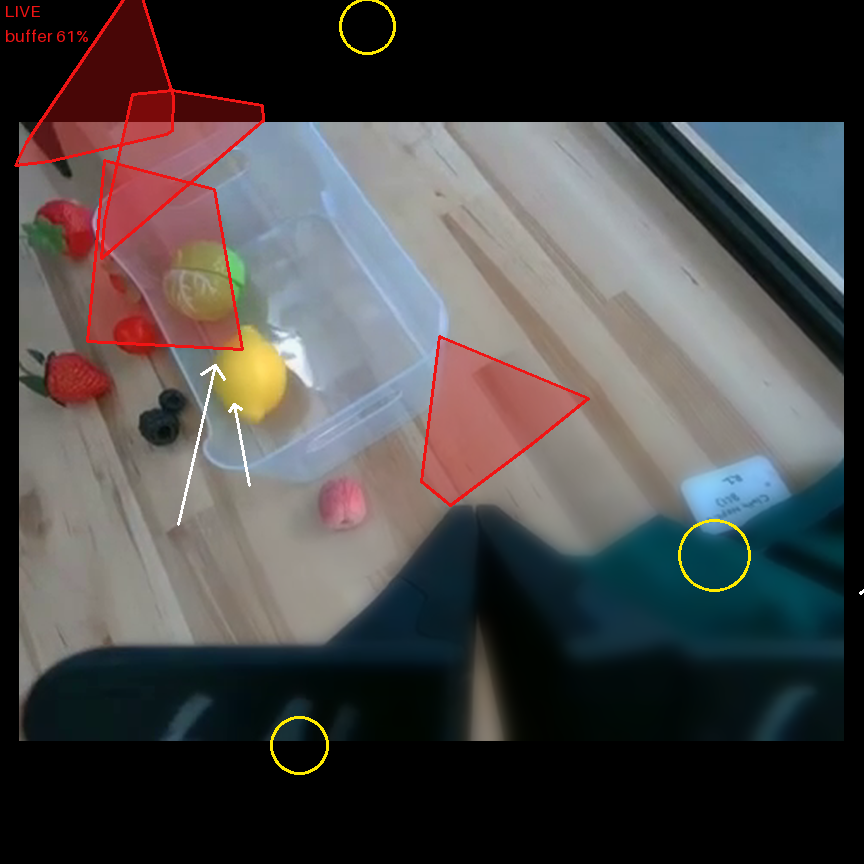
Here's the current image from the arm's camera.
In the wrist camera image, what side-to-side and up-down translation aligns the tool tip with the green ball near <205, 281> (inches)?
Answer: Roughly 6.0 inches left and 0.8 inches up.
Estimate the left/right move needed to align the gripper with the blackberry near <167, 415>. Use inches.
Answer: 7.0 inches left to line up with the blackberry near <167, 415>.
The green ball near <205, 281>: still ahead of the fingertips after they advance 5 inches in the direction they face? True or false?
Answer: true
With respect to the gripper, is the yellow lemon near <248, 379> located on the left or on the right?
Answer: Should be left.
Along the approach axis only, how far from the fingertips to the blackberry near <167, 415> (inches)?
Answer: 9.7 inches along the approach axis.
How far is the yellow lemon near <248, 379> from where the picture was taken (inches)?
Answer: Estimated at 13.3 inches.
